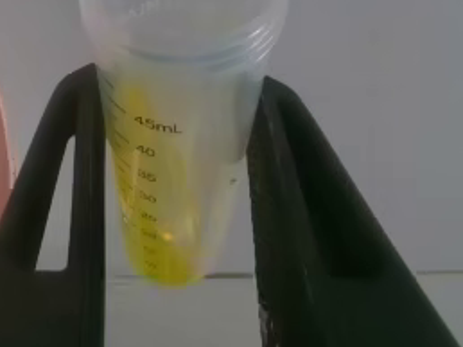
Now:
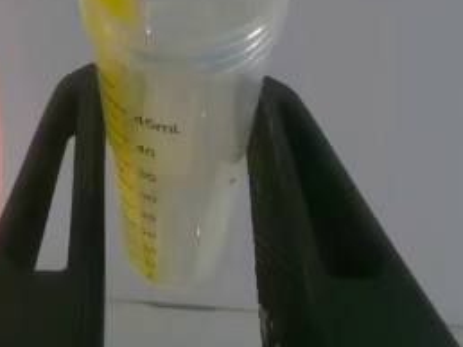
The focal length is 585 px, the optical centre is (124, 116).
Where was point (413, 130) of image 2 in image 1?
[438, 73]
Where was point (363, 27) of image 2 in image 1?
out of view
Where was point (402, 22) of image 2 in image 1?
out of view
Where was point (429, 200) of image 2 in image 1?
out of view
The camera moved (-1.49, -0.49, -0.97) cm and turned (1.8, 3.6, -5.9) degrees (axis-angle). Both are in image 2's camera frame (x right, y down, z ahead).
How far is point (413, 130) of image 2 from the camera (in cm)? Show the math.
Same point in image 1: (438, 73)
Lens distortion: small
Without the rotation = (438, 73) rotated by (-1.8, -3.6, 5.9) degrees = (394, 122)
Shift in x = 394 - 413 = -19 px
Pixels from centre = 394 - 124 = 270 px
Depth = (focal length × move right - pixels from centre × move ahead) / shift = (585 × (-1.49) - 270 × (-0.97)) / (-19) = (-871.65 - (-261.9)) / (-19) = -609.75 / (-19) = 32.1 cm
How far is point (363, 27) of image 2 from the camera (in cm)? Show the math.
Same point in image 1: out of view, so can't triangulate
Depth by eye ≈ 30.2 cm
